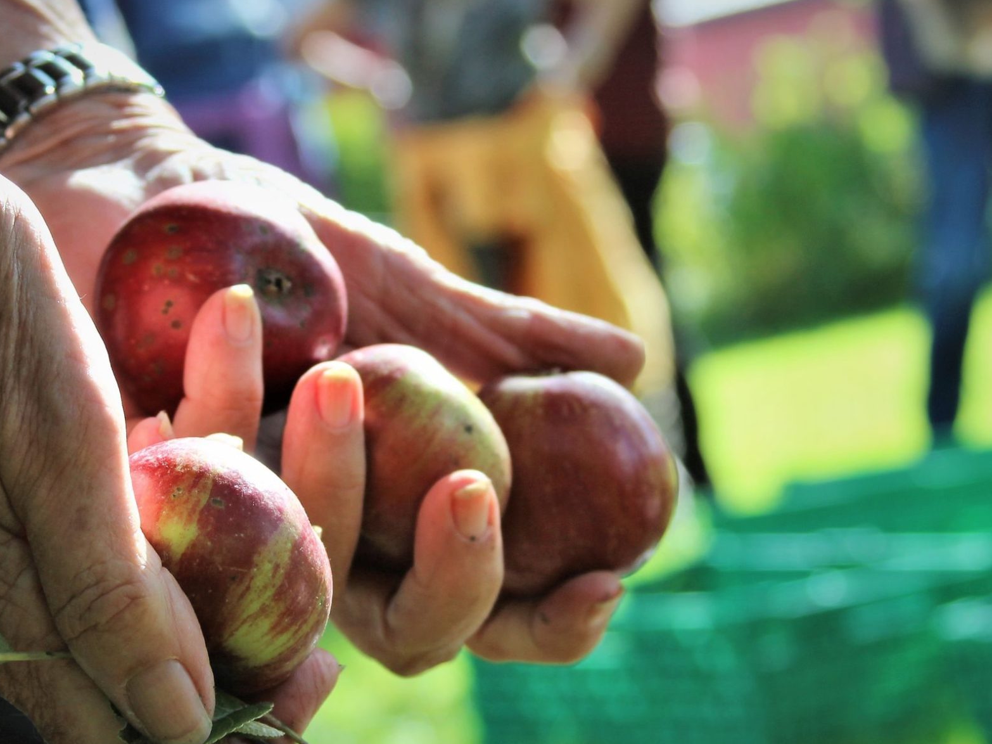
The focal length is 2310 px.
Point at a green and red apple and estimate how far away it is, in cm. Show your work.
Pixel: (235, 556)
Endpoints: (173, 440), (294, 670)
Span in the image = sqrt((294 - 173)^2 + (670 - 440)^2) = 260 px
Real span ≈ 6.6 cm
Distance = focal length * real span / span in the image = 2310 * 6.6 / 260 = 58.6 cm
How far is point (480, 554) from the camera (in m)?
0.662
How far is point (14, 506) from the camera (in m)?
0.554
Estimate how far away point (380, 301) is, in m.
0.751
